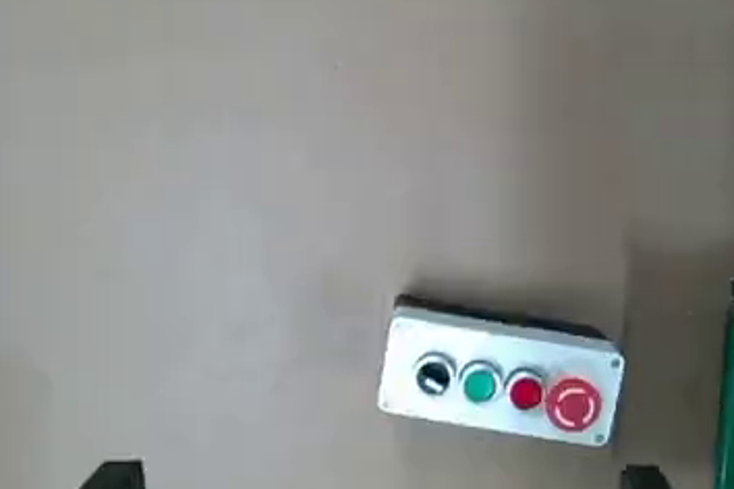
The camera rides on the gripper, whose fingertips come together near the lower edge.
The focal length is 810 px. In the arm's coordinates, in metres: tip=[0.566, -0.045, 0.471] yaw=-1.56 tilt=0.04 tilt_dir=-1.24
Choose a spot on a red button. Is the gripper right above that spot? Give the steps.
Red button: at (573, 403)
Where the gripper would land: (406, 212)
Gap right in the image: about 0.115 m
Gap up in the image: about -0.125 m
Image right, in the arm's axes = (cos(yaw), sin(yaw)) = (cos(-1.56), sin(-1.56)) = (0.011, -1.000)
Image up, in the arm's axes = (-sin(yaw), cos(yaw)) = (1.000, 0.011)
Move = gap right * image right + gap up * image up = 0.115 * (0.011, -1.000) + (-0.125) * (1.000, 0.011) = (-0.124, -0.116) m
Target = tip + move = (0.566, -0.045) + (-0.124, -0.116) = (0.442, -0.161) m
Distance to move = sqrt((-0.124)^2 + (-0.116)^2) = 0.170 m
Lined up (within 0.02 m)? 0.170 >= 0.02, so no
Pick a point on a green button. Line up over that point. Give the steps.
Green button: at (480, 382)
Where the gripper would land: (406, 212)
Gap right in the image: about 0.051 m
Gap up in the image: about -0.113 m
Image right, in the arm's axes = (cos(yaw), sin(yaw)) = (cos(-1.56), sin(-1.56)) = (0.011, -1.000)
Image up, in the arm's axes = (-sin(yaw), cos(yaw)) = (1.000, 0.011)
Move = gap right * image right + gap up * image up = 0.051 * (0.011, -1.000) + (-0.113) * (1.000, 0.011) = (-0.112, -0.052) m
Target = tip + move = (0.566, -0.045) + (-0.112, -0.052) = (0.454, -0.097) m
Distance to move = sqrt((-0.112)^2 + (-0.052)^2) = 0.123 m
Already lined up (within 0.02 m)? 0.123 >= 0.02, so no
